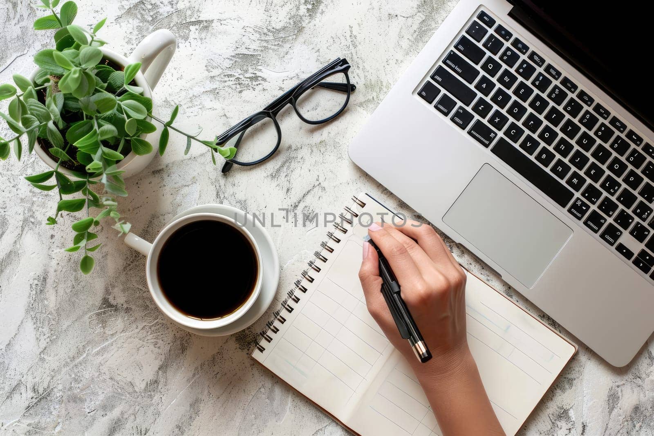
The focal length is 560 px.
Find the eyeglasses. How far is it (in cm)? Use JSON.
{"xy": [305, 104], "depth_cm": 57.1}
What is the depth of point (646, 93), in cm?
51.3
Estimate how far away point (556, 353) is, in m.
0.543
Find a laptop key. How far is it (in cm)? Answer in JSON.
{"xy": [532, 172], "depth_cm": 52.2}
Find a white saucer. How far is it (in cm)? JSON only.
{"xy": [265, 257], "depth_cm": 52.3}
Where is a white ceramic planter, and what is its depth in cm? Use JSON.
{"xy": [146, 79], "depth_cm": 47.0}
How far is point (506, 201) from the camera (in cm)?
53.1
